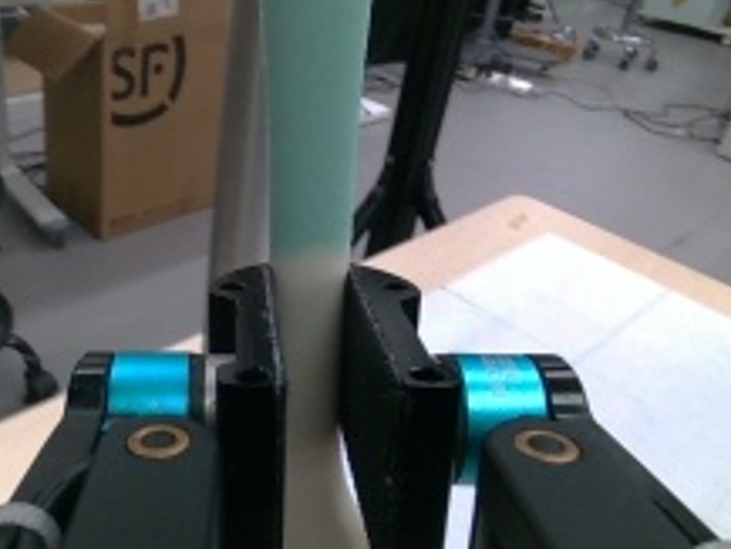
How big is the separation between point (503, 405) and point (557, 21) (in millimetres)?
4990

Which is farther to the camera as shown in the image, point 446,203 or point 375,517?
point 446,203

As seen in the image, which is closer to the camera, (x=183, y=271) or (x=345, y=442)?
(x=345, y=442)

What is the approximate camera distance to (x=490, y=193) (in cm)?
264.0

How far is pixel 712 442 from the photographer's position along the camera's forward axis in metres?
0.588

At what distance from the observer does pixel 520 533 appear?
0.063m

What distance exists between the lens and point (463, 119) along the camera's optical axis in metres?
3.262

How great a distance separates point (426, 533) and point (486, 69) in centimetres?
389.2

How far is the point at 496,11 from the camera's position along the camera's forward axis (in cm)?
427.9

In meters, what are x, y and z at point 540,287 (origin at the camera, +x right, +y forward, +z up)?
(0.164, 0.745, -0.014)

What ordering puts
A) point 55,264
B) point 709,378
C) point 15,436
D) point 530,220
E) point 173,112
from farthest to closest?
point 173,112 > point 55,264 > point 530,220 > point 709,378 > point 15,436

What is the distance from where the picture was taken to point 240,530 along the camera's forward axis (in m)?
0.077

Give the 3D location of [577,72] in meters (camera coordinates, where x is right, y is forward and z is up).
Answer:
(1.118, 4.236, 1.091)

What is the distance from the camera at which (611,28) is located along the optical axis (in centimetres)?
490.3

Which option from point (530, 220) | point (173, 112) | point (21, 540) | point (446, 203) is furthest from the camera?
point (446, 203)

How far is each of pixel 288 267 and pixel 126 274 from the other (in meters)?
1.748

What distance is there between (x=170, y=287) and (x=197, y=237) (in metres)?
0.259

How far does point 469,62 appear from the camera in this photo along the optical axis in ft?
12.340

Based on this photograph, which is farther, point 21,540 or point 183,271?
point 183,271

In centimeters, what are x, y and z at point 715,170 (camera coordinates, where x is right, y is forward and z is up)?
(137.8, 322.3, 41.6)

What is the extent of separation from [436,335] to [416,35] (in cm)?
109.5

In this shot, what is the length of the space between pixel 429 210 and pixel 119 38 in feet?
2.667

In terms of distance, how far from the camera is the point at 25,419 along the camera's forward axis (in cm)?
46.0
